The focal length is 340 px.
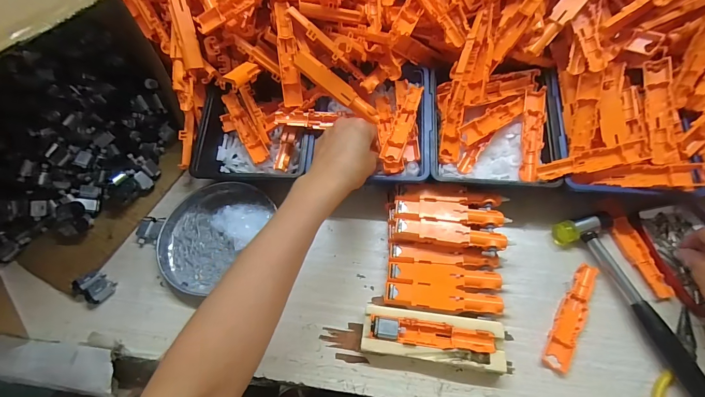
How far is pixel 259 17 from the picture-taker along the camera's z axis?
433mm

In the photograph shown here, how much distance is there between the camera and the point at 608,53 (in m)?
0.383

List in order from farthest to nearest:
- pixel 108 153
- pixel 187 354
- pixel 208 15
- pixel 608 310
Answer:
1. pixel 108 153
2. pixel 208 15
3. pixel 608 310
4. pixel 187 354

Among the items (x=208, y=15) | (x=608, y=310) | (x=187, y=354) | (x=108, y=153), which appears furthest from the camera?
(x=108, y=153)

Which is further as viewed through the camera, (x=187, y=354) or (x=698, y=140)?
(x=698, y=140)

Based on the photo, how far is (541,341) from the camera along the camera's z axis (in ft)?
1.140

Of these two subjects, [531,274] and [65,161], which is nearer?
[531,274]

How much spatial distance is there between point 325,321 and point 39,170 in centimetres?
39.3

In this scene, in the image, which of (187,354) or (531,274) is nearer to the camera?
(187,354)

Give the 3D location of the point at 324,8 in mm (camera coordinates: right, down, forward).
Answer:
(-33, -223, 396)

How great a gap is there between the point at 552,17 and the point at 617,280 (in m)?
0.297

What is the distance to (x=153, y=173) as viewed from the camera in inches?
18.25

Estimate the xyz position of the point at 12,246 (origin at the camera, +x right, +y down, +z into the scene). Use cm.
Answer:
(-43.1, 6.1, 42.8)

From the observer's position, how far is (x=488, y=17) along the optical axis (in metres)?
0.395

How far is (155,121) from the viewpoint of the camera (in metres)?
0.491

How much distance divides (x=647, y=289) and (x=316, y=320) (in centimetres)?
35.9

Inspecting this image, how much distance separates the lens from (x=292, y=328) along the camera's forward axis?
1.209 feet

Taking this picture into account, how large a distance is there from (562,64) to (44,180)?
25.47 inches

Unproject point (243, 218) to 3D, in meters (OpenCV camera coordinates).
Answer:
(-0.135, 0.025, 0.419)

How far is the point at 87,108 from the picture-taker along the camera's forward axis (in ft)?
1.489

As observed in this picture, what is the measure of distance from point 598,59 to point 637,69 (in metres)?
0.068

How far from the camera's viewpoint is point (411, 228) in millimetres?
378

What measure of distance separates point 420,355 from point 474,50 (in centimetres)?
34.4
